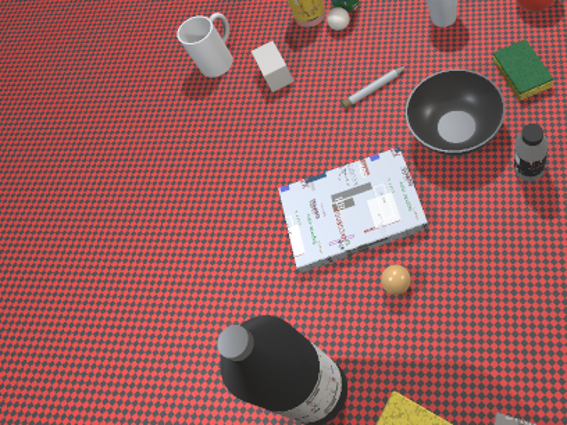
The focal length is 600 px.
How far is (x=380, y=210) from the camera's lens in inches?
36.29

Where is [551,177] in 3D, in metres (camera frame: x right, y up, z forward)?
(0.411, 0.051, 0.880)

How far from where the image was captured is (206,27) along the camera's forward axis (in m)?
1.125

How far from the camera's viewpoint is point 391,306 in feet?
2.893

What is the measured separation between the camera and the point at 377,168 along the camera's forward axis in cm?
95.2

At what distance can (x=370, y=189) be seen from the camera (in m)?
0.941

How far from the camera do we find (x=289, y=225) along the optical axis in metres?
0.959

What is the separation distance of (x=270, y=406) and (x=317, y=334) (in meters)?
0.235

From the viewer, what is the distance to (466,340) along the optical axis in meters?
0.829

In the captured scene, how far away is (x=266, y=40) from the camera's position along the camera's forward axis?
116.5 cm

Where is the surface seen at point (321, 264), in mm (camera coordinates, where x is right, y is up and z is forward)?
(60, -78, 936)
